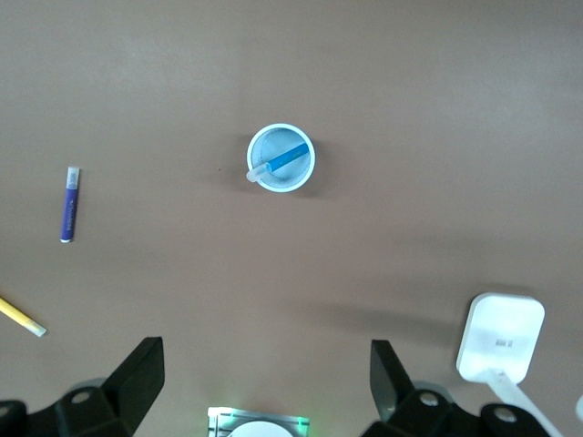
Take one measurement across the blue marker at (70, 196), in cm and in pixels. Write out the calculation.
True size ≈ 13.1 cm
Opposite edges: (66, 242), (74, 167)
Size in pixels = √((74 − 66)² + (242 − 167)²) = 75 px
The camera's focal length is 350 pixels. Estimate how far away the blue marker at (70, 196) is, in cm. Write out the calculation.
Depth = focal length × true size / size in pixels = 350 × 13.1 / 75 = 61.1 cm
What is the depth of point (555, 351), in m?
0.625
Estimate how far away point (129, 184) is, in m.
0.584
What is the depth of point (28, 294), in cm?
64.1
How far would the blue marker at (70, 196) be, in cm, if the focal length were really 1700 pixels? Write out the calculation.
Depth = focal length × true size / size in pixels = 1700 × 13.1 / 75 = 296.9 cm
